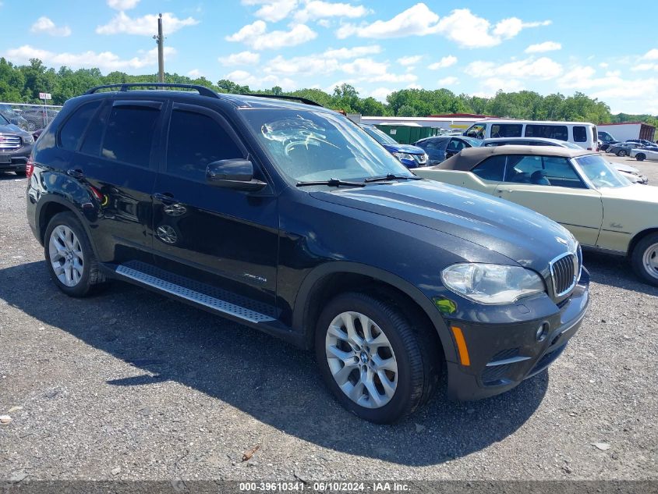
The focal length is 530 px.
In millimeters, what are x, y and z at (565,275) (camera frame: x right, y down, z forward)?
(1473, 175, 3294)

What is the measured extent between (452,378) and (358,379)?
2.17 feet

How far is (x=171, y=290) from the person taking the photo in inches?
159

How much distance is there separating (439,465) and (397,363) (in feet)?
1.88

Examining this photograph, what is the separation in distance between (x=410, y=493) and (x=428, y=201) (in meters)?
1.82

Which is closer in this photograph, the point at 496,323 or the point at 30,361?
the point at 496,323

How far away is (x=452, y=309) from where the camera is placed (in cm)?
279

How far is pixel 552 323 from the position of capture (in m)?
2.96

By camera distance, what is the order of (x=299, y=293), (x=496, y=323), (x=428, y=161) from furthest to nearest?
(x=428, y=161) > (x=299, y=293) > (x=496, y=323)

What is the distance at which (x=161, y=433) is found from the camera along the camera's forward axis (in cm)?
301

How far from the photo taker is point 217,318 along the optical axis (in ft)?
15.3

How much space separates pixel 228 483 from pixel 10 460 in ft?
3.77

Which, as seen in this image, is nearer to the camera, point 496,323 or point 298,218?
point 496,323

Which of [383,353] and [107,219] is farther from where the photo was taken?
[107,219]

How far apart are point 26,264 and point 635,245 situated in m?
7.30

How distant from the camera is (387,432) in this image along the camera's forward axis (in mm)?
3100

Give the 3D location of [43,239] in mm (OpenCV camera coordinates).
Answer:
(-2812, -77, 5205)

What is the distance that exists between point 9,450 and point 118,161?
244cm

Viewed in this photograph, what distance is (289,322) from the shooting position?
346 centimetres

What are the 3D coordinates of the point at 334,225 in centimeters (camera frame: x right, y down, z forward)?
(3, -13, 321)

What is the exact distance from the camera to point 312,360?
3994 millimetres

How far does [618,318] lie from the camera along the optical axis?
16.9 feet

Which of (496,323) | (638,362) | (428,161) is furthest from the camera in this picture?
(428,161)
